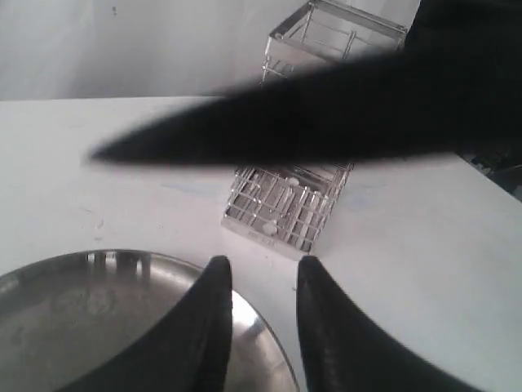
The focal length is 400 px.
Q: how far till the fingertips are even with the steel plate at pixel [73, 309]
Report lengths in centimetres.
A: 15.6 centimetres ahead.
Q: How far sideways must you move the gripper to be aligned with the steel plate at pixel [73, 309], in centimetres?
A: 14.5 centimetres left to line up with the steel plate at pixel [73, 309].
